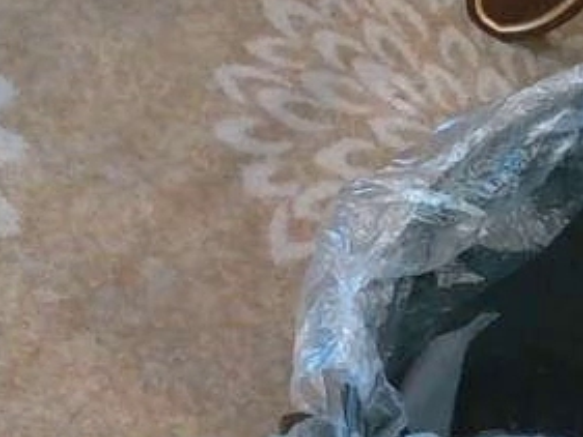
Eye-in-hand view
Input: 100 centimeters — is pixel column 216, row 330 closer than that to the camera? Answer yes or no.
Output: Yes
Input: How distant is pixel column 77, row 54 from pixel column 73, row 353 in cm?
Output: 23.1 centimeters
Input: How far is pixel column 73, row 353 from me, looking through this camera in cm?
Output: 45.8 centimeters
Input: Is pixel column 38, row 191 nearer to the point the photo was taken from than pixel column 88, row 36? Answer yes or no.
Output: Yes
